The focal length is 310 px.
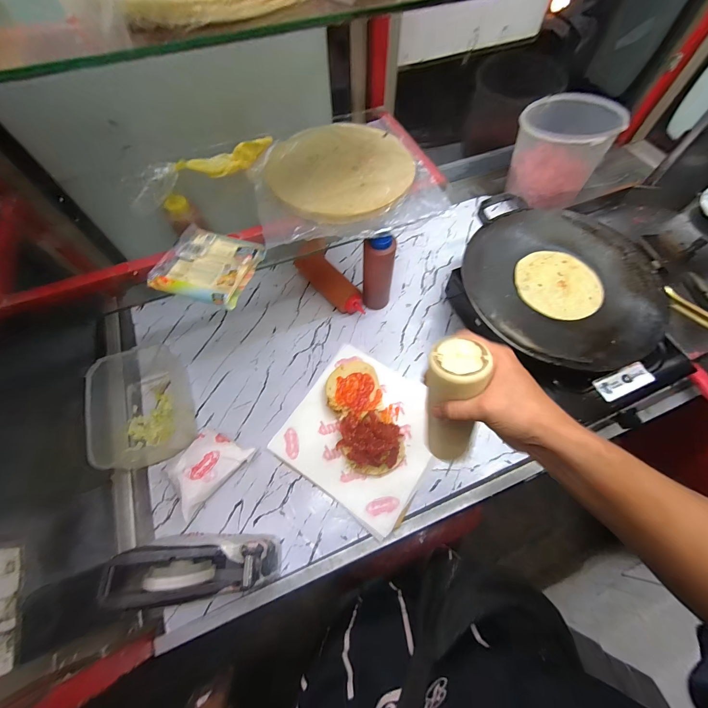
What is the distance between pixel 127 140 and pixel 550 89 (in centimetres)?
91.7

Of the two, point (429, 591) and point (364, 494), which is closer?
point (429, 591)

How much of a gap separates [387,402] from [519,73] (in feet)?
2.713

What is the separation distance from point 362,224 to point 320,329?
0.278 meters

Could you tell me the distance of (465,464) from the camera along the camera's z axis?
0.531 meters

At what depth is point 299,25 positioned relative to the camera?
9.93 inches

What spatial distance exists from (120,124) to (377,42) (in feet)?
1.525

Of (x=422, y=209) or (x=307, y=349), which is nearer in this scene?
(x=422, y=209)

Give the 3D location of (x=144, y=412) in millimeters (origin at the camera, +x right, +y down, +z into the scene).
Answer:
(-389, 110, 571)

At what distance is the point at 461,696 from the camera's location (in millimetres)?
237

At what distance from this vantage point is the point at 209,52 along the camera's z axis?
1.976ft

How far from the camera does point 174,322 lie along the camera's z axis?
650mm

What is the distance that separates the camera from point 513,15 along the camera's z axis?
0.536 metres

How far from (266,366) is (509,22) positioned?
762 millimetres

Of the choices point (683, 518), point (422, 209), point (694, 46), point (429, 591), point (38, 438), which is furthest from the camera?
point (694, 46)

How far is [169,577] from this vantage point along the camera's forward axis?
386 mm

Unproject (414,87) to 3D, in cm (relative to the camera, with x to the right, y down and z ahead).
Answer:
(15.5, -68.5, 78.9)

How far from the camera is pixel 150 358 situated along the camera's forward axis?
61.3 cm

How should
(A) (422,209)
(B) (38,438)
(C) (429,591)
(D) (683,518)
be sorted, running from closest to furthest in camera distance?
(D) (683,518), (C) (429,591), (A) (422,209), (B) (38,438)

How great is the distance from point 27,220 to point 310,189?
1.576ft

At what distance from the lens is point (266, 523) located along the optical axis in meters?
0.497

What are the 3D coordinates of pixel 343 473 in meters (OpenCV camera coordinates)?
(-0.018, 0.204, 0.526)

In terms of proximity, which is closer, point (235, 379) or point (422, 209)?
point (422, 209)
